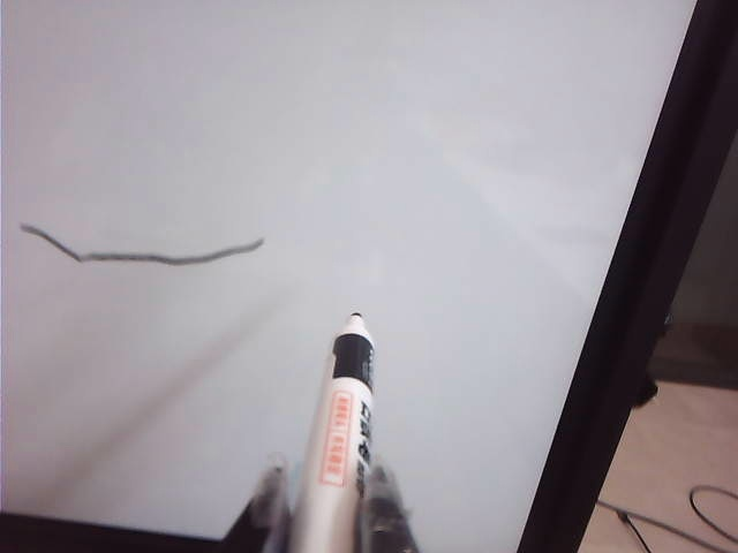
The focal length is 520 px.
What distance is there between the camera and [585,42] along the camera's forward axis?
0.28 metres

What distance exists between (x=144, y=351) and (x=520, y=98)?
0.893ft

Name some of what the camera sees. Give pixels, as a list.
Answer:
- pen [340,432]

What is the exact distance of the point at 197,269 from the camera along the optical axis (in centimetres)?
31.6

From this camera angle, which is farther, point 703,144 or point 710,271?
point 710,271

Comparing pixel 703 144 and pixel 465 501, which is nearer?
pixel 703 144

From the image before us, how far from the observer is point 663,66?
0.920ft

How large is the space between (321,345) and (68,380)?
166mm

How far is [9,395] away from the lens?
1.130ft

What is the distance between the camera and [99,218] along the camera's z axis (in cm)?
30.6

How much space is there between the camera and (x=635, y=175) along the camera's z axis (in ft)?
0.98

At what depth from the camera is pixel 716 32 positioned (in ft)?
0.89

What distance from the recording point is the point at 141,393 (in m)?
0.34

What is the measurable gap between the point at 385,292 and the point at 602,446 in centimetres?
17.6

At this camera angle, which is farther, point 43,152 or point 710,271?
point 710,271

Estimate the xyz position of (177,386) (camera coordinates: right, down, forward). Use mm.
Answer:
(-129, 73, 343)

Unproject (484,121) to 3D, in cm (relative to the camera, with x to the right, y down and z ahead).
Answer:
(6.0, -8.4, 28.9)

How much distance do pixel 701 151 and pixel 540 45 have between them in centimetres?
10.4
